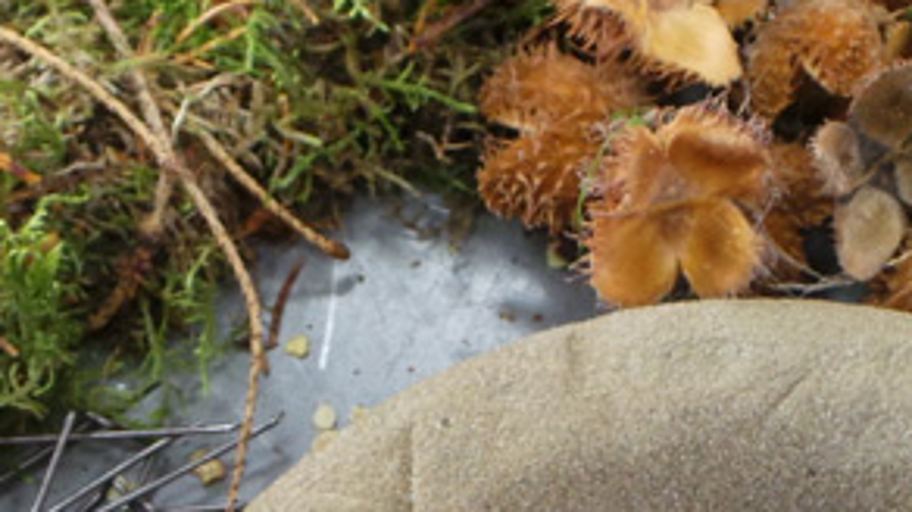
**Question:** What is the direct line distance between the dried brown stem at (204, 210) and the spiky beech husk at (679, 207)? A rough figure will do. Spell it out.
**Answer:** seventy-nine millimetres

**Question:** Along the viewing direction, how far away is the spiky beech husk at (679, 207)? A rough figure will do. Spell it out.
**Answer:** three hundred twenty-six millimetres

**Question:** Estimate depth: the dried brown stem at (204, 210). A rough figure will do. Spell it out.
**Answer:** three hundred thirty-nine millimetres

